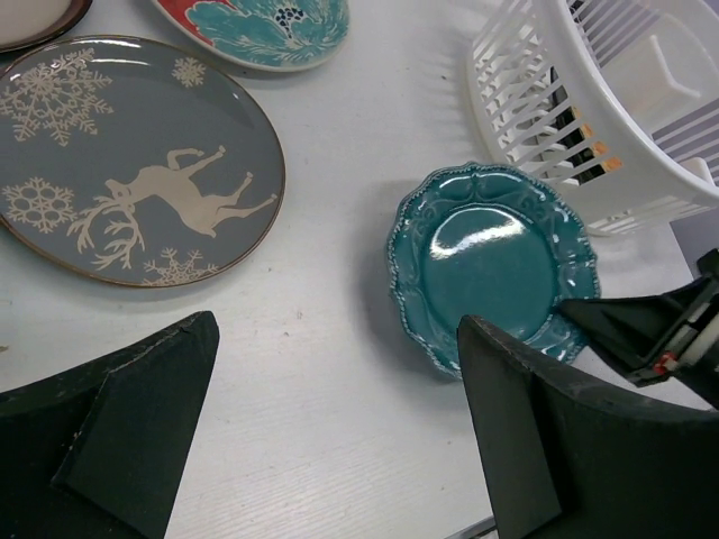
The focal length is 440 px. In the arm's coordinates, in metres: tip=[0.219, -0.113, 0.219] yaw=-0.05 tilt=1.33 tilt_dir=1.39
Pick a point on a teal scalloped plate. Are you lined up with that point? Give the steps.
Teal scalloped plate: pixel (485, 241)
Where the gripper would land if lowered straight down: (214, 395)
Gap right in the image ~ 0.216 m
Gap up in the image ~ 0.145 m
Image right, in the arm's axes = (cos(yaw), sin(yaw)) = (cos(-0.05), sin(-0.05)) = (0.999, -0.050)
Image up, in the arm's axes = (-sin(yaw), cos(yaw)) = (0.050, 0.999)
Move = gap right * image right + gap up * image up = 0.216 * (0.999, -0.050) + 0.145 * (0.050, 0.999) = (0.223, 0.134) m
New position = tip + move = (0.219, -0.113) + (0.223, 0.134) = (0.442, 0.021) m
Distance to move = sqrt(0.223**2 + 0.134**2) = 0.260 m
Lined up (within 0.02 m)? 0.260 >= 0.02, so no
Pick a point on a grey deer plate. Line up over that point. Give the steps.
Grey deer plate: pixel (143, 167)
Where the gripper would land if lowered straight down: (214, 395)
Gap right in the image ~ -0.077 m
Gap up in the image ~ 0.166 m
Image right, in the arm's axes = (cos(yaw), sin(yaw)) = (cos(-0.05), sin(-0.05)) = (0.999, -0.050)
Image up, in the arm's axes = (-sin(yaw), cos(yaw)) = (0.050, 0.999)
Move = gap right * image right + gap up * image up = -0.077 * (0.999, -0.050) + 0.166 * (0.050, 0.999) = (-0.069, 0.170) m
New position = tip + move = (0.219, -0.113) + (-0.069, 0.170) = (0.150, 0.057) m
Distance to move = sqrt((-0.069)**2 + 0.170**2) = 0.183 m
Lined up to begin with (within 0.02 m)? 0.183 >= 0.02, so no
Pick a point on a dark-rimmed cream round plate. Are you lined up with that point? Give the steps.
Dark-rimmed cream round plate: pixel (30, 23)
Where the gripper would land if lowered straight down: (214, 395)
Gap right in the image ~ -0.174 m
Gap up in the image ~ 0.265 m
Image right, in the arm's axes = (cos(yaw), sin(yaw)) = (cos(-0.05), sin(-0.05)) = (0.999, -0.050)
Image up, in the arm's axes = (-sin(yaw), cos(yaw)) = (0.050, 0.999)
Move = gap right * image right + gap up * image up = -0.174 * (0.999, -0.050) + 0.265 * (0.050, 0.999) = (-0.161, 0.273) m
New position = tip + move = (0.219, -0.113) + (-0.161, 0.273) = (0.058, 0.160) m
Distance to move = sqrt((-0.161)**2 + 0.273**2) = 0.317 m
Lined up (within 0.02 m)? 0.317 >= 0.02, so no
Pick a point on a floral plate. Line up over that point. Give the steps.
Floral plate: pixel (261, 34)
Where the gripper would land if lowered straight down: (214, 395)
Gap right in the image ~ -0.002 m
Gap up in the image ~ 0.342 m
Image right, in the arm's axes = (cos(yaw), sin(yaw)) = (cos(-0.05), sin(-0.05)) = (0.999, -0.050)
Image up, in the arm's axes = (-sin(yaw), cos(yaw)) = (0.050, 0.999)
Move = gap right * image right + gap up * image up = -0.002 * (0.999, -0.050) + 0.342 * (0.050, 0.999) = (0.015, 0.342) m
New position = tip + move = (0.219, -0.113) + (0.015, 0.342) = (0.234, 0.229) m
Distance to move = sqrt(0.015**2 + 0.342**2) = 0.342 m
Lined up to begin with (within 0.02 m)? 0.342 >= 0.02, so no
